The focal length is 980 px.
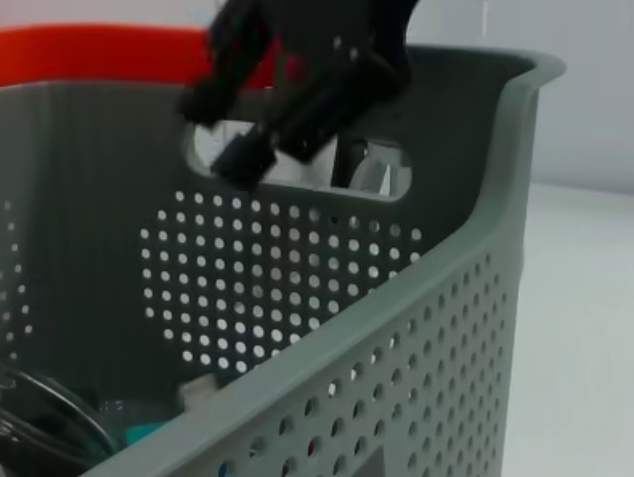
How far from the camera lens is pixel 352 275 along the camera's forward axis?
424 mm

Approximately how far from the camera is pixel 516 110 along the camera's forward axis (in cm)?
28.6

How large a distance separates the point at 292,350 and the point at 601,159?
2.521ft

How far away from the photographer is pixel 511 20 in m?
0.909

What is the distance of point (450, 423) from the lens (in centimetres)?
29.5

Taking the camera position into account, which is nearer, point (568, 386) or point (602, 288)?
point (568, 386)

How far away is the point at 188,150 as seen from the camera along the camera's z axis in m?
0.447

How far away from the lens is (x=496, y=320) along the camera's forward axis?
323 mm

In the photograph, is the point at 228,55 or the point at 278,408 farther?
the point at 228,55

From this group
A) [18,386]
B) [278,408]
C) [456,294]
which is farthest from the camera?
[18,386]

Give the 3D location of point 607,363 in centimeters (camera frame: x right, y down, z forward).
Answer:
(16.6, 7.2, 55.6)

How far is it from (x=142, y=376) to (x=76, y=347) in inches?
1.43

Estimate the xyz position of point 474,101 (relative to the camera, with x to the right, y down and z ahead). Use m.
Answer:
(0.059, -0.051, 0.369)

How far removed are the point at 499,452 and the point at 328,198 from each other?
0.432ft

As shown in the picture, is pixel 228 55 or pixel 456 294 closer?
pixel 456 294

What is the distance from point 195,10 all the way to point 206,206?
0.172 metres

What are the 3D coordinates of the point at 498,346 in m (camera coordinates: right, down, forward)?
(0.062, 0.037, 0.331)

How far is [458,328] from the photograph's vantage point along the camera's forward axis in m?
0.286

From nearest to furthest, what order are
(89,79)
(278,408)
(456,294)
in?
(278,408) → (456,294) → (89,79)

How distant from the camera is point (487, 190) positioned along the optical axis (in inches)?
11.39

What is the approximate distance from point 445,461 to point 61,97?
254 millimetres

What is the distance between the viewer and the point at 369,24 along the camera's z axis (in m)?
0.334

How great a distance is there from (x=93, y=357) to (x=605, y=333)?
12.21 inches
